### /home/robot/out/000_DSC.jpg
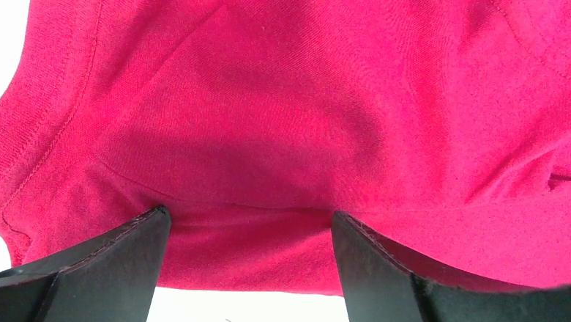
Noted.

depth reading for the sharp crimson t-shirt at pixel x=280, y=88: 127 mm
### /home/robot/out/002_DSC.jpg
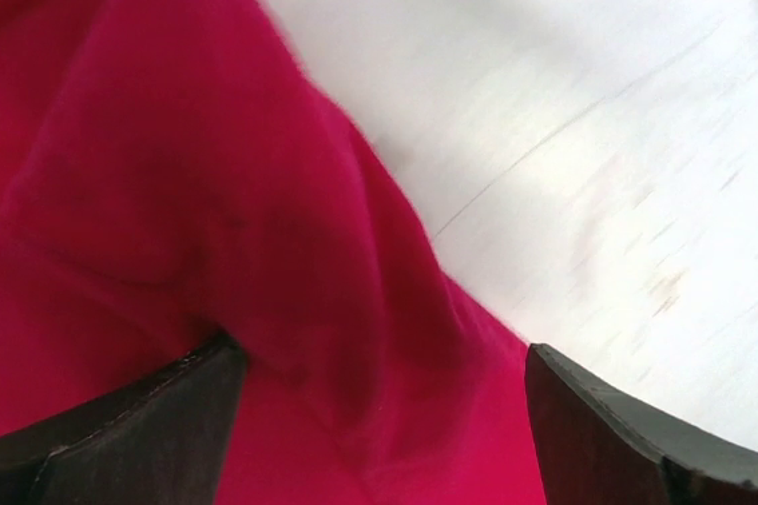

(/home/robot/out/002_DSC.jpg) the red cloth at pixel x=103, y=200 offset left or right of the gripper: left 56 mm
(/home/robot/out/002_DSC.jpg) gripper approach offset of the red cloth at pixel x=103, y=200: 7 mm
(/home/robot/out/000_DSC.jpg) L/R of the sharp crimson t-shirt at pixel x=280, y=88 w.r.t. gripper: right
